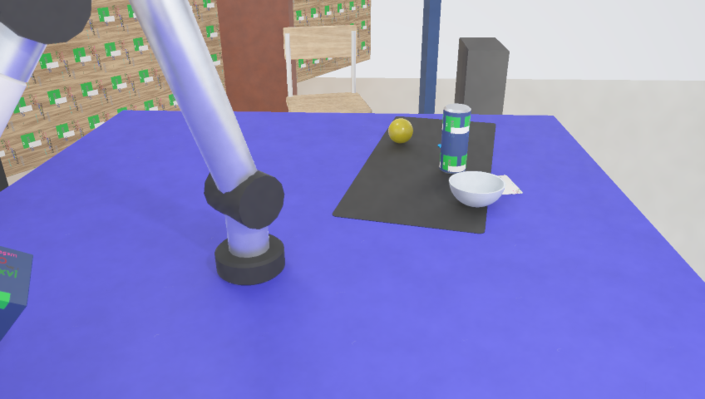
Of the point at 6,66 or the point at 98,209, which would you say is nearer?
the point at 6,66

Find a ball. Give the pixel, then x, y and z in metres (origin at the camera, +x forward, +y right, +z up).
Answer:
(400, 130), at (1.245, 0.108, 0.154)

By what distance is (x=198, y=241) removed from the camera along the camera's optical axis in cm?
87.9

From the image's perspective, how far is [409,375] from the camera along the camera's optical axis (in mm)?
610

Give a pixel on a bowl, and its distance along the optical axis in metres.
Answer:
[476, 185], 1.026 metres

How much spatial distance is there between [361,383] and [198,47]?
0.409 metres

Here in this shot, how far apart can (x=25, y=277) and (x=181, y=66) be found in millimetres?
268

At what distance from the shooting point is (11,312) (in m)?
0.522

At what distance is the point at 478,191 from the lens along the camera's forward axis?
102.2 centimetres

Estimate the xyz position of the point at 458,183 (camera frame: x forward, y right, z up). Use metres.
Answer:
(1.019, 0.195, 0.030)

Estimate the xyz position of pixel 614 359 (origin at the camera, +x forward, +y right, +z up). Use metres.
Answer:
(0.631, 0.299, -0.182)

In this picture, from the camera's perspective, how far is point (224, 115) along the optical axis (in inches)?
26.12

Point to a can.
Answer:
(455, 138)

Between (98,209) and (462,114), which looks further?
(462,114)

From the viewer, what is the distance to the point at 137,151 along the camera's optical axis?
49.00 inches

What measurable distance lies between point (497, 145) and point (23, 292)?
3.305 feet

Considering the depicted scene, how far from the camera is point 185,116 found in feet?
2.161

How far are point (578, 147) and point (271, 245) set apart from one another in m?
0.798

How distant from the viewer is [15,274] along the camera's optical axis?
0.537m

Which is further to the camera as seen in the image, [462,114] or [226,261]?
[462,114]
